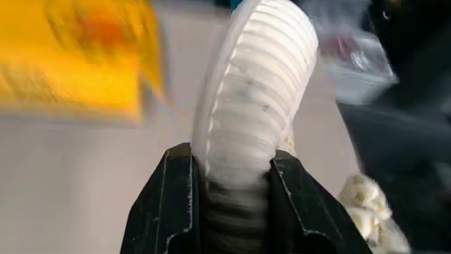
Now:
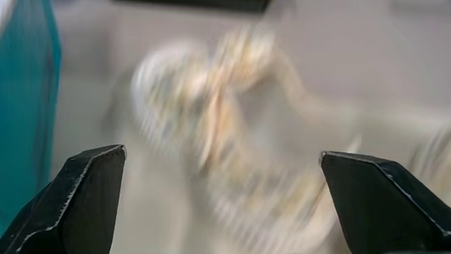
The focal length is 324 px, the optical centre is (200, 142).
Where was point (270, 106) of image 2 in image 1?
out of view
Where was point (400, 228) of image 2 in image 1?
on the gripper
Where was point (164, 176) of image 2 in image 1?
out of view
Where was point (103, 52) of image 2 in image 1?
out of view
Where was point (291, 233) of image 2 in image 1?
out of view
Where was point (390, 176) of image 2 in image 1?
on the gripper
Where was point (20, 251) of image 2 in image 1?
on the gripper
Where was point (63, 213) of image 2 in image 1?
on the gripper
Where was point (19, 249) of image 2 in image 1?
on the gripper
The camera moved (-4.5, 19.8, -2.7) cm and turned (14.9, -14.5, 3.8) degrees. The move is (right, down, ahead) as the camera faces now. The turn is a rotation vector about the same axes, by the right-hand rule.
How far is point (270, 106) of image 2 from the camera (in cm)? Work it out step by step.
In image 1: out of view, so can't triangulate
Estimated depth ≈ 24.4 cm
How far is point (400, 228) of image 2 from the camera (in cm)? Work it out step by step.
In image 1: it moves with the camera, so can't triangulate
Estimated depth ≈ 6.7 cm
